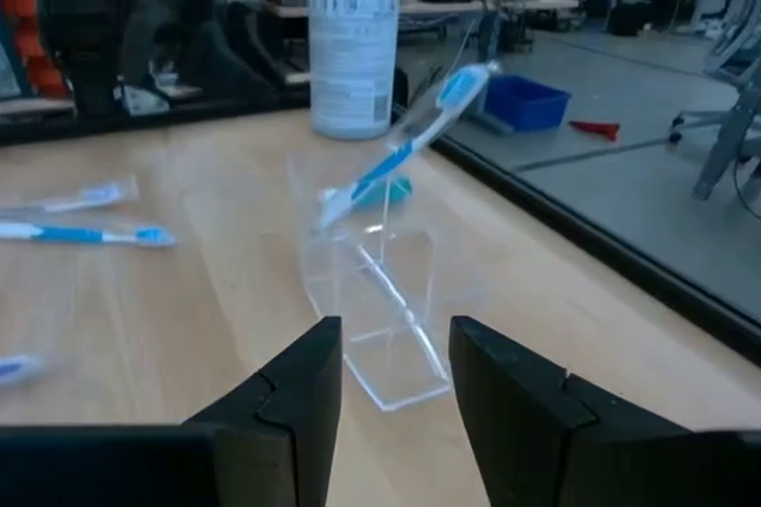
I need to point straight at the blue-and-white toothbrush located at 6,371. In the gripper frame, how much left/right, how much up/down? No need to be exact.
0.21 m left, 0.10 m down

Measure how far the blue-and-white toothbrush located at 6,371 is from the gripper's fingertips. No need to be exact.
0.26 m

